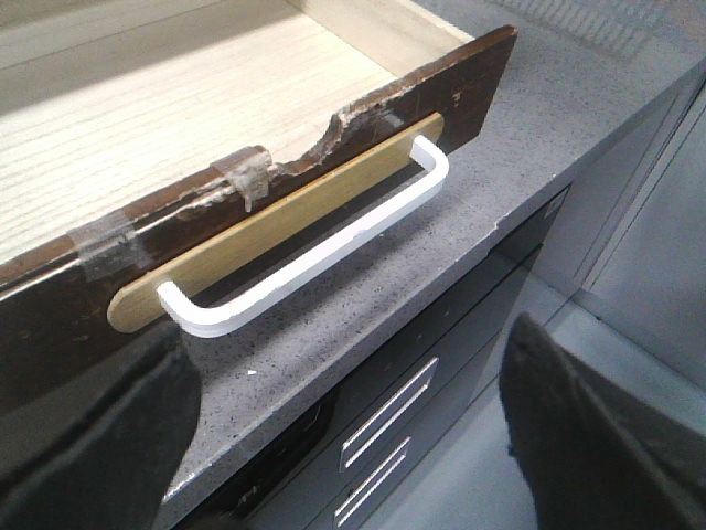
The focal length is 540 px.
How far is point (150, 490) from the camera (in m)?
0.09
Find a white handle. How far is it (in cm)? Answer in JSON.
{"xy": [206, 322], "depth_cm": 21.3}
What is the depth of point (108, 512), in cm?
8.0
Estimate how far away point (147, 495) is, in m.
0.09
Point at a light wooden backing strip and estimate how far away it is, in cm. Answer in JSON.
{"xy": [210, 262], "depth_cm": 23.2}
